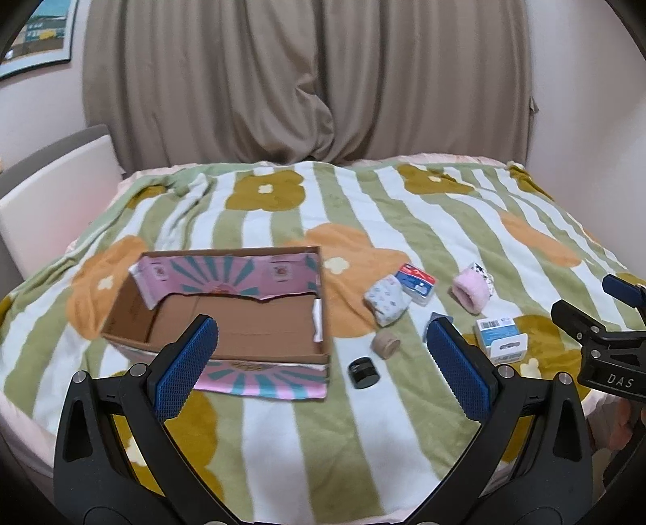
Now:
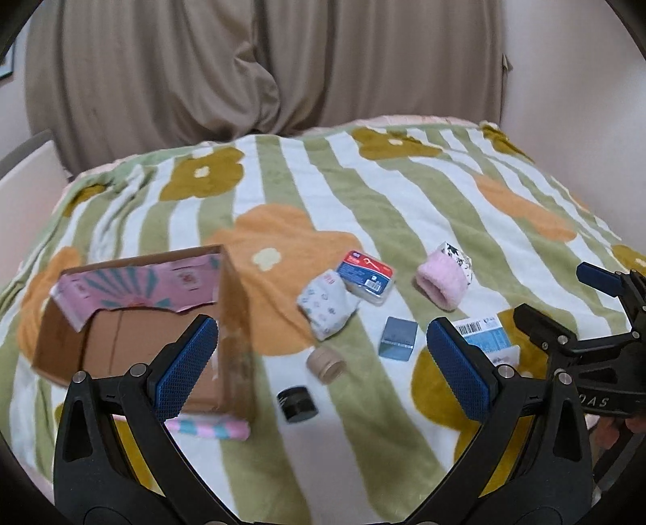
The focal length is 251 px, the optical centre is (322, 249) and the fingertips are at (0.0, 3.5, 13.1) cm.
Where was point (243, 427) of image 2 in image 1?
[321, 389]
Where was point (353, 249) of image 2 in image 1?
[406, 262]
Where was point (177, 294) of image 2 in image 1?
[267, 284]
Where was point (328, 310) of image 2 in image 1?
[390, 303]
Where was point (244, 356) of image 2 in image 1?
[325, 333]
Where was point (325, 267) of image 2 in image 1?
[385, 274]
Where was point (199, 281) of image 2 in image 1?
[290, 274]
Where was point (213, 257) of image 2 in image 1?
[309, 256]
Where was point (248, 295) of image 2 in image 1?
[324, 291]
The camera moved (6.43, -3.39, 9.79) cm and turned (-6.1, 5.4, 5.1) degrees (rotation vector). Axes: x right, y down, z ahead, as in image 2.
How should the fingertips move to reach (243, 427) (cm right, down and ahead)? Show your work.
Match in image 1: (321, 389)
Lens distortion: too large to triangulate
Estimated depth ≈ 20.1 cm
Right of the camera ≈ -8.3 cm
Down from the camera ≈ 18.6 cm
From the fingertips = (right, down, depth) - fingertips = (-8.3, 18.6, 20.1) - (0.0, 3.5, 13.1) = (-8.3, 15.1, 7.0) cm
Would the fingertips close on that exact spot? no
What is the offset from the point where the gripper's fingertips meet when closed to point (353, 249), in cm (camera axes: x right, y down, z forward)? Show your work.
Match in image 1: (406, 262)
Lens distortion: too large to triangulate
Estimated depth ≈ 35.8 cm
Right of the camera = (x - centre x) · depth / focal length = (353 - 322) · 35.8 / 251 = 4.4 cm
Down from the camera = (y - centre y) · depth / focal length = (249 - 249) · 35.8 / 251 = 0.0 cm
From the fingertips = (right, down, depth) - fingertips = (4.4, 0.0, 35.8) - (0.0, 3.5, 13.1) = (4.4, -3.5, 22.7) cm
Would the fingertips close on that exact spot? no
